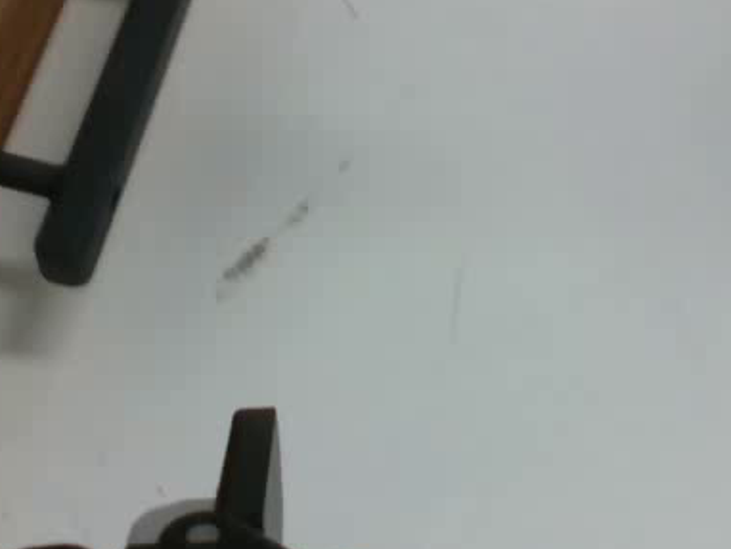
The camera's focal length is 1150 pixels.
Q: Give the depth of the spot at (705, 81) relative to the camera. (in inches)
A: 16.9 inches
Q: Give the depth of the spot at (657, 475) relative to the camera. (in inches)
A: 13.9 inches
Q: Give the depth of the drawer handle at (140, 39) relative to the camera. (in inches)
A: 13.2 inches
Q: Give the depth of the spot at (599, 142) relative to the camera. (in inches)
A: 16.3 inches
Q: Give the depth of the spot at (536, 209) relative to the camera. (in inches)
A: 15.7 inches
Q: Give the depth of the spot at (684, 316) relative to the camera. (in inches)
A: 15.0 inches
